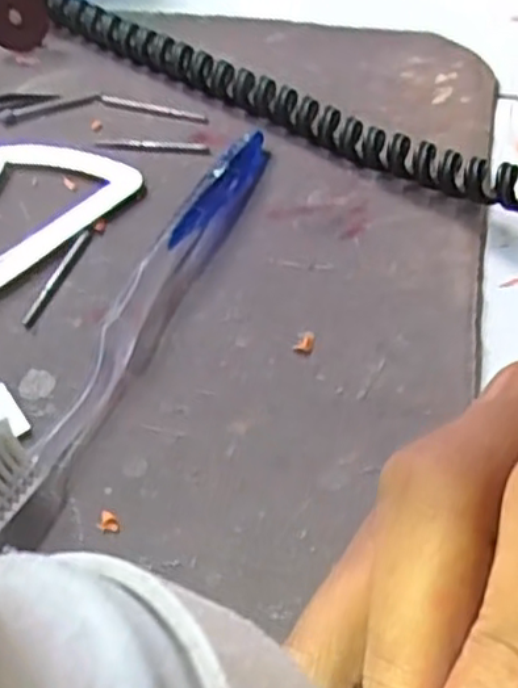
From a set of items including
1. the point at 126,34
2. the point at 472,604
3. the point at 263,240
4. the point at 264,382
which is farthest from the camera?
the point at 126,34

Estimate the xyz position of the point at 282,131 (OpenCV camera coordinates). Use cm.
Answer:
(0.9, -7.8, 32.7)

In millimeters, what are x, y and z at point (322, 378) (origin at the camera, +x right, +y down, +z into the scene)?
(18, 10, 245)

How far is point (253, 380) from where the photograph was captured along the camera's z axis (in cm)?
24.7

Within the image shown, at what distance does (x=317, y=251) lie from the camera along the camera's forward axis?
28.2 centimetres

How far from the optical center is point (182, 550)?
211mm

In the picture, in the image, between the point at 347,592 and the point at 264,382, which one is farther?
the point at 264,382

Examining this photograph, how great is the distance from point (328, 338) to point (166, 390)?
0.164 ft

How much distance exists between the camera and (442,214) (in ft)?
0.945

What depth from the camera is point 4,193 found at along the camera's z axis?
0.317 m

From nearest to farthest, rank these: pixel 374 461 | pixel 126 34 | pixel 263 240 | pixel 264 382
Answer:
pixel 374 461, pixel 264 382, pixel 263 240, pixel 126 34

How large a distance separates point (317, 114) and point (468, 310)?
0.102 metres

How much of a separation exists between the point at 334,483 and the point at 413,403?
0.115 ft

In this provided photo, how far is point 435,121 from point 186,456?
0.175 m

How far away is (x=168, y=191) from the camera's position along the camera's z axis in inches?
12.20

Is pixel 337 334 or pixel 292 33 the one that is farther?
pixel 292 33

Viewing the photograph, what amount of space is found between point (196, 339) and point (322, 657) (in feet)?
0.474

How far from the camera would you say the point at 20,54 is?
0.379 metres

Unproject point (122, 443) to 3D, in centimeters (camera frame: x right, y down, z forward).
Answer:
(-3.7, 2.7, 23.4)

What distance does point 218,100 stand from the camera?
34.4 cm

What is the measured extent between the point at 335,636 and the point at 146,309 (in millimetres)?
153

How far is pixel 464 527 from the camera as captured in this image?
0.384 feet

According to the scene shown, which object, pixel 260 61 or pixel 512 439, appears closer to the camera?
pixel 512 439
